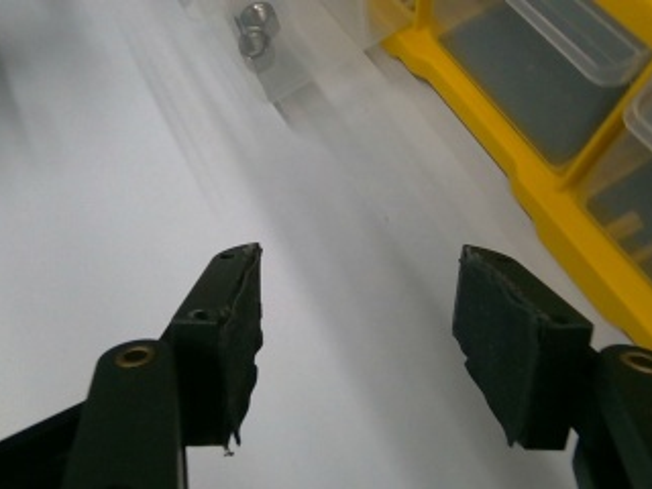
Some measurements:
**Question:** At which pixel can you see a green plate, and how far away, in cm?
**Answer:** no green plate in view

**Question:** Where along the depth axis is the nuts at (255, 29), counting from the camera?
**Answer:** 25.0 centimeters

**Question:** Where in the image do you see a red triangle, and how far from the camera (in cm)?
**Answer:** not visible

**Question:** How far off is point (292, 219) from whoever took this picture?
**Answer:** 24.4 centimeters

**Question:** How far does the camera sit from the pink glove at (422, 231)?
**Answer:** no pink glove in view

